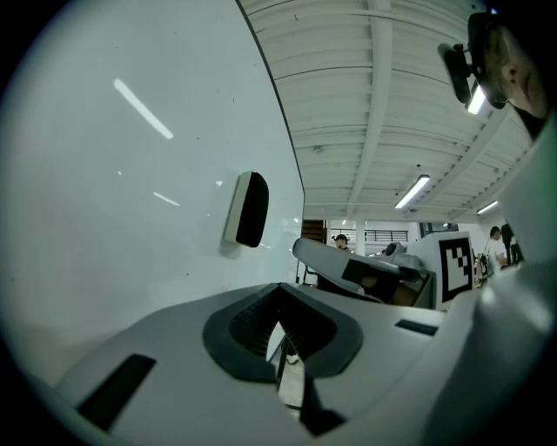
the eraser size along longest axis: 4.2 in
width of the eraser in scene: 2.2 in
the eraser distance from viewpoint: 7.0 in
